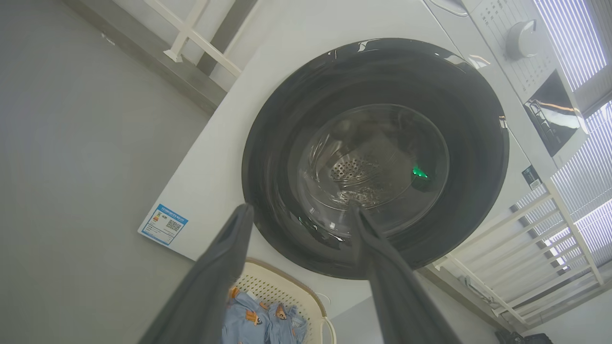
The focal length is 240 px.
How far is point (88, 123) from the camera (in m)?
0.643
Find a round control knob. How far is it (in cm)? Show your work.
Pixel: (523, 39)
Endpoints: (518, 22), (524, 57)
Size in pixels = √((524 - 518)² + (57 - 22)²) = 36 px
Actual size ≈ 5.1 cm
Distance = focal length × actual size / size in pixels = 240 × 5.1 / 36 = 34.0 cm
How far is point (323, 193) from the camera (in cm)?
50.7
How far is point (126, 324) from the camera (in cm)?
40.7
